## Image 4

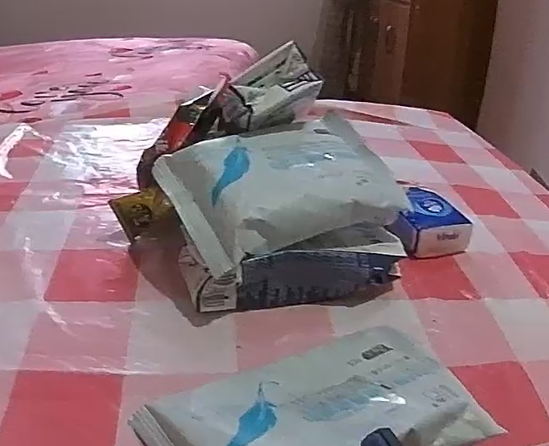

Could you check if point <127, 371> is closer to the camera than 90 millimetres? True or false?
False.
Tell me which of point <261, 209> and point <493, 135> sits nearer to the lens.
Point <261, 209>.
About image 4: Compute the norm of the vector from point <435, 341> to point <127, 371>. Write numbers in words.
One hundred seventy millimetres.
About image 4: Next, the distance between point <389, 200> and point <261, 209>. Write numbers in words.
Eighty-four millimetres.
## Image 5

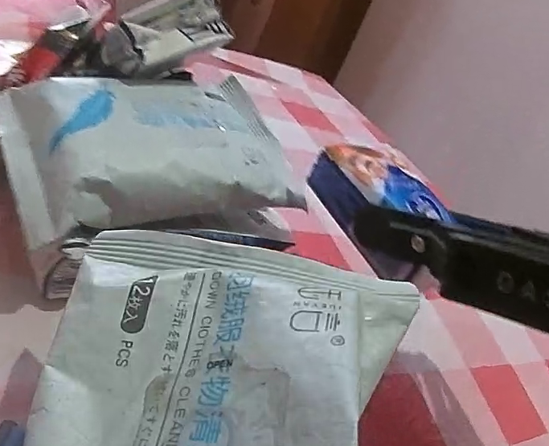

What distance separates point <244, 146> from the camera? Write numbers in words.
Two hundred twenty-nine millimetres.
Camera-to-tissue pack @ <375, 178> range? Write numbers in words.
Two hundred nineteen millimetres.
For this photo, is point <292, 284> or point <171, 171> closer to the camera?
Point <292, 284>.
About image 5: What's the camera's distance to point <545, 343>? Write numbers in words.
Three hundred sixty millimetres.
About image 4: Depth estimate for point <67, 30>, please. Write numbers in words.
Two thousand five hundred sixty-one millimetres.
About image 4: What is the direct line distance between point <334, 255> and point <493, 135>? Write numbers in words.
One thousand four hundred fifty-eight millimetres.
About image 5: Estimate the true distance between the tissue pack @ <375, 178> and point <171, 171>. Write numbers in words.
Ninety millimetres.
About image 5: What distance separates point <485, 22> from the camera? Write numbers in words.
One thousand thirty-five millimetres.
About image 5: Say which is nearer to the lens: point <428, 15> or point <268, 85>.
Point <268, 85>.
